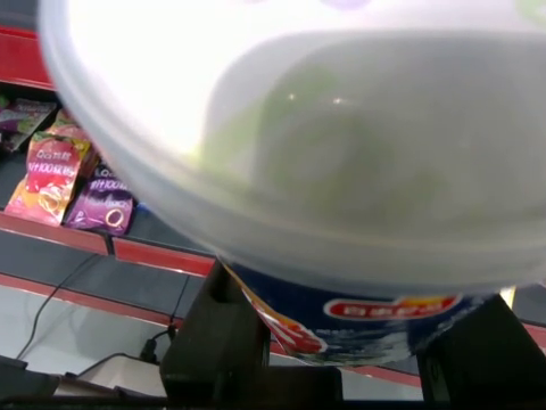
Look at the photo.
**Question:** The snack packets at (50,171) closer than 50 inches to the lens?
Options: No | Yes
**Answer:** Yes

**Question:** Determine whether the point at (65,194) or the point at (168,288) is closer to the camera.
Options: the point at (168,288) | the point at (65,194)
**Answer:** the point at (65,194)

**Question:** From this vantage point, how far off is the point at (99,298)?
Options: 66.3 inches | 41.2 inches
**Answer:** 41.2 inches

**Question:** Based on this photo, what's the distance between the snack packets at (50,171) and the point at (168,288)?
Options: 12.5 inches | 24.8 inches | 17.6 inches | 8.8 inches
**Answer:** 17.6 inches

